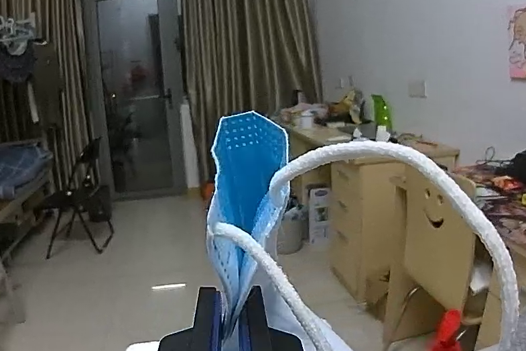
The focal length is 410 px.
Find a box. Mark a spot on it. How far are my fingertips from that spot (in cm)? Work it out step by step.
Where the fingertips would meet: at (226, 299), depth ≈ 13.1 cm
Box: at (319, 194), depth ≈ 254.2 cm
Forward = object depth − fingertip depth = 254.2 − 13.1 = 241.1 cm
Right of the fingertips ≈ 57.2 cm
Down from the fingertips ≈ -1.4 cm
Distance = √(forward² + right² + down²) = √(241.1² + 57.2² + (-1.4)²) = 247.8 cm
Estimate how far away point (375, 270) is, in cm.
184.5
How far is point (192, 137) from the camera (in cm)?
377.7
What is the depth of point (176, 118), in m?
3.791
